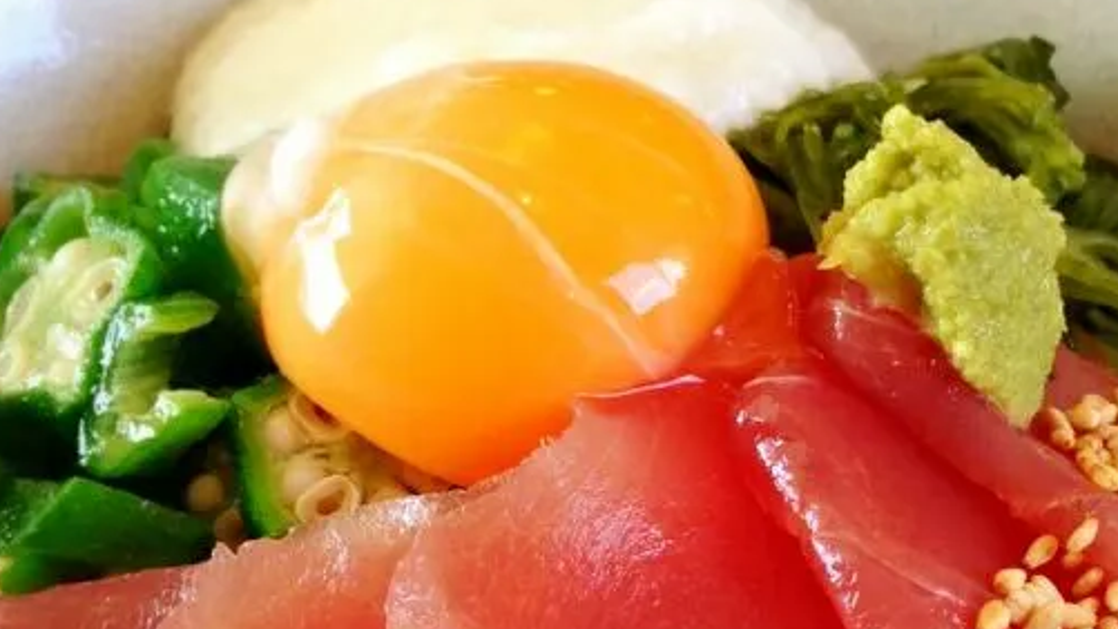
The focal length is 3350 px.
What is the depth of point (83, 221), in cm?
30.2
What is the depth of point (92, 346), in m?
0.297
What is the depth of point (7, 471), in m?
0.302
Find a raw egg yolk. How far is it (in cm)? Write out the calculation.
Location: (503, 255)
Endpoints: (268, 342), (741, 170)
Apparent span = √((741 - 268)² + (342 - 170)²) = 503 px
Actual span ≈ 4.4 cm
Distance = focal length · actual span / apparent span = 3350 · 4.4 / 503 = 29.3 cm
